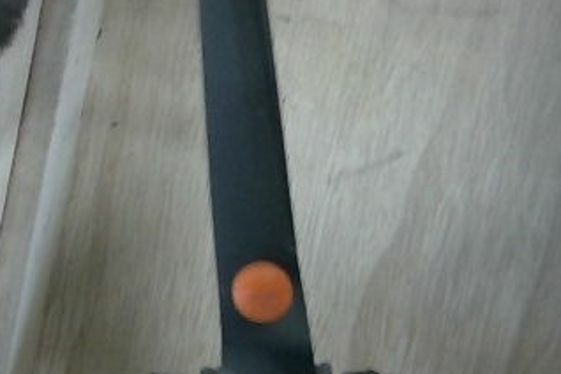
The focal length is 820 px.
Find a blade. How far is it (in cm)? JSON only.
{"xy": [270, 353], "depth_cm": 14.2}
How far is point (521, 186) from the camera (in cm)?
26.0
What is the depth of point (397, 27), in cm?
25.8
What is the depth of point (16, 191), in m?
0.233
